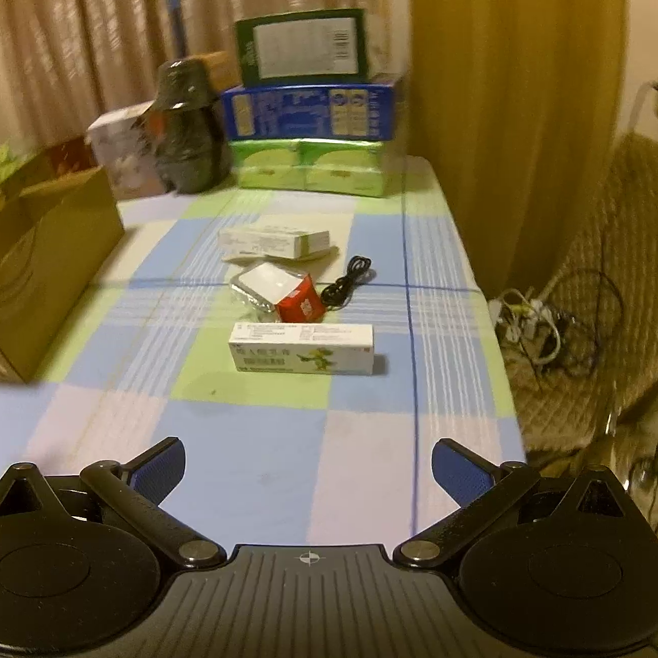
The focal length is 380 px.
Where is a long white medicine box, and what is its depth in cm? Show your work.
Position in the image: (302, 350)
Opposite edges: (229, 346), (374, 350)
Apparent span = √((374 − 229)² + (350 − 346)²) = 145 px
True span ≈ 12.7 cm
Depth = focal length × true span ÷ apparent span = 380 × 12.7 ÷ 145 = 33.3 cm
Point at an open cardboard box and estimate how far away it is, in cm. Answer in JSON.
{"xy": [32, 274], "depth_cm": 35.6}
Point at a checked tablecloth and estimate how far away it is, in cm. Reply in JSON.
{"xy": [259, 430], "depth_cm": 30.8}
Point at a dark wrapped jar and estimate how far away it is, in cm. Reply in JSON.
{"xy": [189, 127], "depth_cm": 55.0}
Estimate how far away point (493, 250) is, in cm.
84.3
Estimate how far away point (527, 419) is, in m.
0.633
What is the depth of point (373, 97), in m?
0.456
